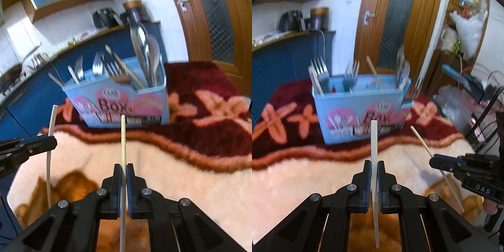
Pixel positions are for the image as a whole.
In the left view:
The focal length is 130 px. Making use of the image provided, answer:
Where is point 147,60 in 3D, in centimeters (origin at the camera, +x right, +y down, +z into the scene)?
(3.5, -10.7, 18.3)

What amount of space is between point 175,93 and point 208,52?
1172 millimetres

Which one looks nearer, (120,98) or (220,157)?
(220,157)

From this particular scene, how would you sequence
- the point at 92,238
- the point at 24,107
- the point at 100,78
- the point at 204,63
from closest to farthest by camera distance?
the point at 92,238 → the point at 100,78 → the point at 204,63 → the point at 24,107

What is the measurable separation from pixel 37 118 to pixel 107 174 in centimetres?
70.3

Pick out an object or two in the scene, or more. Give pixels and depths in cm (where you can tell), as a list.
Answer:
- wok (9,79)
- white chopstick (52,119): 14.8 cm
- thin wooden chopstick (123,141): 14.3 cm
- light blue utensil box (117,99): 19.8 cm

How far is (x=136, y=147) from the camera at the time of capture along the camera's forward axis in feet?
0.64

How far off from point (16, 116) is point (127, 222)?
0.78 m

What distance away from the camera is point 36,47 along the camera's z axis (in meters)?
0.58

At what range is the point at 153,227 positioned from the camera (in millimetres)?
46

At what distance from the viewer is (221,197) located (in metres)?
0.10

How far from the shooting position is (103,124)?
0.26 meters

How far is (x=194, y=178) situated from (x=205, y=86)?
0.741ft

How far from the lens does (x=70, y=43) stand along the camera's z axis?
2.807 ft

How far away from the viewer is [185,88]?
26.6cm

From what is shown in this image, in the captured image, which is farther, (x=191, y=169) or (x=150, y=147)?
(x=150, y=147)

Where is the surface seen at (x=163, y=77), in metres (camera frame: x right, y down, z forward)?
(0.064, -0.086, 0.202)

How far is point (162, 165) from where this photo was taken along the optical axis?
15.8 centimetres
